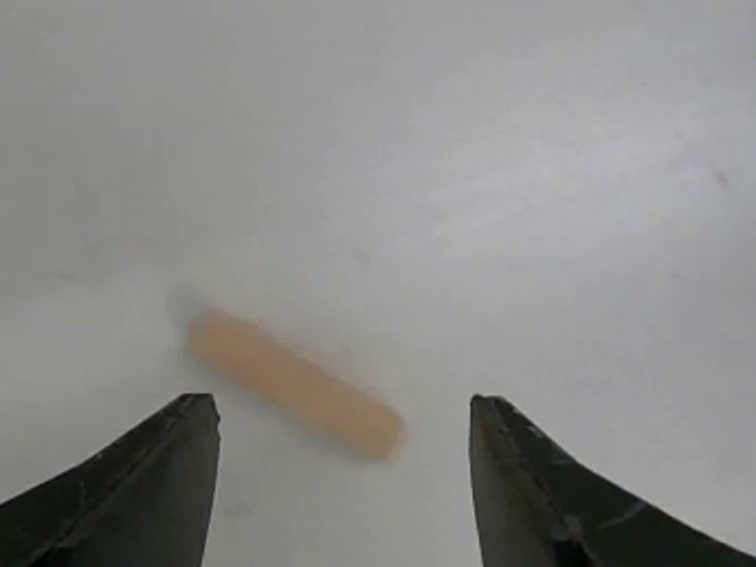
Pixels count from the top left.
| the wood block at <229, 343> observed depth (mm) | 293 |
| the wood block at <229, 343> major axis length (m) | 0.08 |
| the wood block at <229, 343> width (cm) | 2 |
